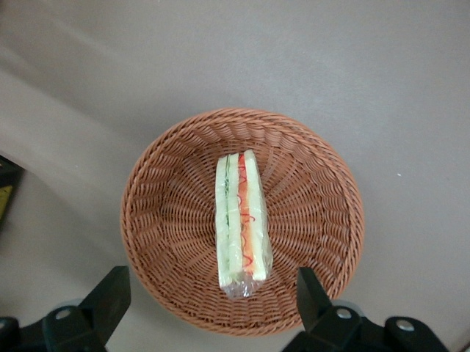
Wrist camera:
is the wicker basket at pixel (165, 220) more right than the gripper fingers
Nope
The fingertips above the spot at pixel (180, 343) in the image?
Yep
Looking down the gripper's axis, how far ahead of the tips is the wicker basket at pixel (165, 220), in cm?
22.5
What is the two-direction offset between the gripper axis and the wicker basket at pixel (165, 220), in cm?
8.5 to the left, 4.1 down
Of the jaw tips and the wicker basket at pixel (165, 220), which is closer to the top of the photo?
The wicker basket at pixel (165, 220)
